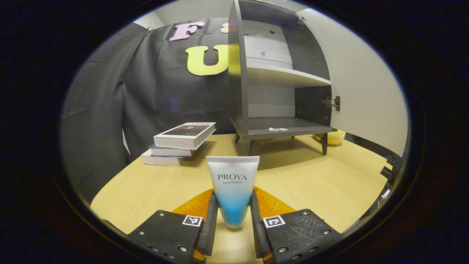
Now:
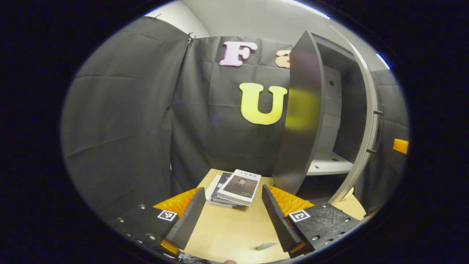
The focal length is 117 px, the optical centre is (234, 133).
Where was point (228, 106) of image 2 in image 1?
[175, 67]
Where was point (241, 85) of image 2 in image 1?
[187, 50]
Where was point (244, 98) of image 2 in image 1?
[190, 57]
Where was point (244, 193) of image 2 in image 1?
[188, 133]
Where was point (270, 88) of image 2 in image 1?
[215, 46]
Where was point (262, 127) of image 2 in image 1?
[211, 79]
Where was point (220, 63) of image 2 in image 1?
[170, 39]
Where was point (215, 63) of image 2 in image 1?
[166, 41]
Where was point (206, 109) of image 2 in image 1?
[154, 75]
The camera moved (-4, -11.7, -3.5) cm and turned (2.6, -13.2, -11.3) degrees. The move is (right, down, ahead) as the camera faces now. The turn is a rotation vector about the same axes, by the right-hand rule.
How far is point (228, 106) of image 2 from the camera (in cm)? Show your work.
Match in image 1: (175, 67)
Lens distortion: too large to triangulate
Depth ≈ 28.5 cm
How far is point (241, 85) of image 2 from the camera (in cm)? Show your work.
Match in image 1: (187, 50)
Lens distortion: too large to triangulate
Depth ≈ 27.9 cm
